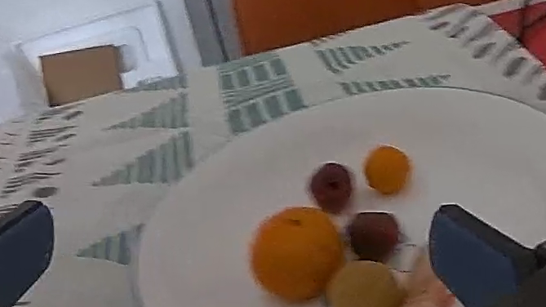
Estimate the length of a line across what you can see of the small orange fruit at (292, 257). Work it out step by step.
Physical size ~ 4.1 cm
Edges: (269, 292), (323, 212)
Apparent size = sqrt((323 - 269)**2 + (292 - 212)**2) = 97 px
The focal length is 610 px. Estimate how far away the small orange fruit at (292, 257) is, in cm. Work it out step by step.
Distance from the camera = focal length * physical size / apparent size = 610 * 4.1 / 97 = 25.8 cm
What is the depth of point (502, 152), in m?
0.275
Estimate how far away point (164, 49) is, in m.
1.776
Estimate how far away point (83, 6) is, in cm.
175.4
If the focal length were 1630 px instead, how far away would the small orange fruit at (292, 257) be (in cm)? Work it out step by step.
Distance from the camera = focal length * physical size / apparent size = 1630 * 4.1 / 97 = 68.9 cm
